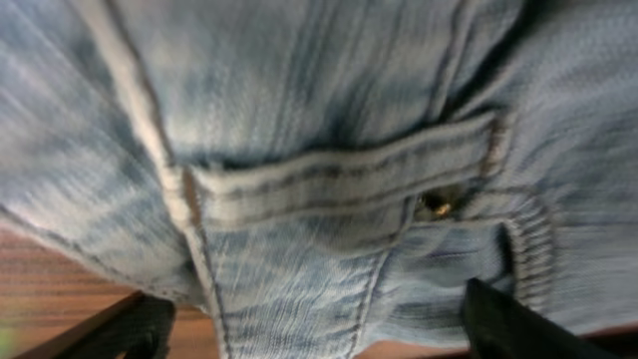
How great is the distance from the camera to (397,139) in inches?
2.67

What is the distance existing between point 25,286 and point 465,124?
0.382 ft

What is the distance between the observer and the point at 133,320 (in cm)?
7.5

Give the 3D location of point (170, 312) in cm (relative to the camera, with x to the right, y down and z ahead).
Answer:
(-4.4, 3.9, 9.4)

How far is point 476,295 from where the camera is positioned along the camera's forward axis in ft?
0.284

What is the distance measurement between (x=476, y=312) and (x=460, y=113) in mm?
55

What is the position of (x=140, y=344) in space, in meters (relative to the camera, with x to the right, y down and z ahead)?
(-0.045, 0.041, 0.081)

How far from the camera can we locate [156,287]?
8.8cm

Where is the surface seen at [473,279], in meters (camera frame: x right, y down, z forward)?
(0.043, 0.028, 0.090)

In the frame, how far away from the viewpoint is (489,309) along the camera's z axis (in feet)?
0.261

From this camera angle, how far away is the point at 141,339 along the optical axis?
80 mm

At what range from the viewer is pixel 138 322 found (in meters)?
0.077

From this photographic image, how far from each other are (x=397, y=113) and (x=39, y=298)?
4.26 inches

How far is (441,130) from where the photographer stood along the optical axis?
0.067 m

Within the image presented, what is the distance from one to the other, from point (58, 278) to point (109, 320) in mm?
30

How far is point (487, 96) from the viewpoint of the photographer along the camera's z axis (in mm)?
64

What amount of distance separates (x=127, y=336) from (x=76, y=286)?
28 millimetres
